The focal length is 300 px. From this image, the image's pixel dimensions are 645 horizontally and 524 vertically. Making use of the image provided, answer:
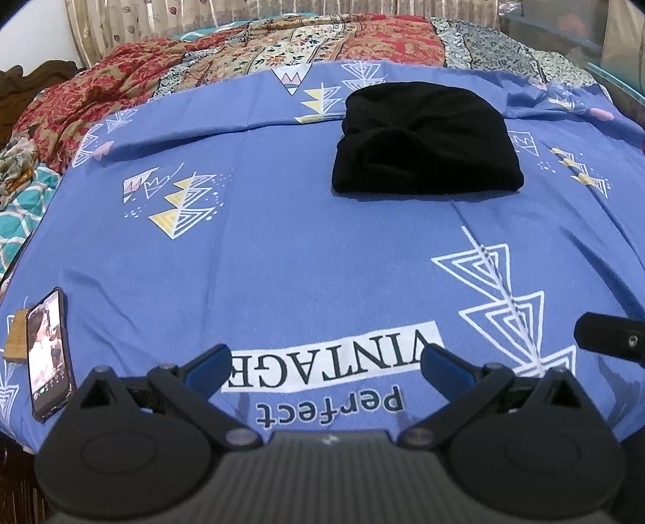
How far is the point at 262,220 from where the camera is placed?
307 mm

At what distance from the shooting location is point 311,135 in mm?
434

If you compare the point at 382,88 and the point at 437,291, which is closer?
the point at 437,291

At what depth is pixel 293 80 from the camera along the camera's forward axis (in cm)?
48.6

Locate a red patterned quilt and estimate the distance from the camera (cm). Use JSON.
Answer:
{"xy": [121, 81], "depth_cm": 55.7}

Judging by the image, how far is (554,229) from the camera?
9.92 inches

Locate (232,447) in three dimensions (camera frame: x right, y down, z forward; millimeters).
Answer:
(-21, 37, 56)

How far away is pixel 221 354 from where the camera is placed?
12.5cm

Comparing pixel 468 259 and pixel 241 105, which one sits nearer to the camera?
pixel 468 259

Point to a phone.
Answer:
(48,355)

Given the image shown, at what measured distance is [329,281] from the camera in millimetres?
251

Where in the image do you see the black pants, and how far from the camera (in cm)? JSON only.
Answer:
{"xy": [427, 141], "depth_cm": 27.3}

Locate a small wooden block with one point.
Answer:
(16,335)

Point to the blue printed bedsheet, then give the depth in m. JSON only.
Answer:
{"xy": [306, 250], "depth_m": 0.275}

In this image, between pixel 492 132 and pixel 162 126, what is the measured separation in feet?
1.89

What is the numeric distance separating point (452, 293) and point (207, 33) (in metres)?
1.25

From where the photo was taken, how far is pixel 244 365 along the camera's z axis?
0.21 meters

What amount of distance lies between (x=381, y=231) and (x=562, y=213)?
0.22 m

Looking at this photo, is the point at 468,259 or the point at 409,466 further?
the point at 468,259

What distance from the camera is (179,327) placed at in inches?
9.09

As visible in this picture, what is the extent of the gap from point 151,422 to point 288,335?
0.550 ft

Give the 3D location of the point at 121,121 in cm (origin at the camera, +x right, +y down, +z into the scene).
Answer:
(-50.1, -37.2, 51.6)
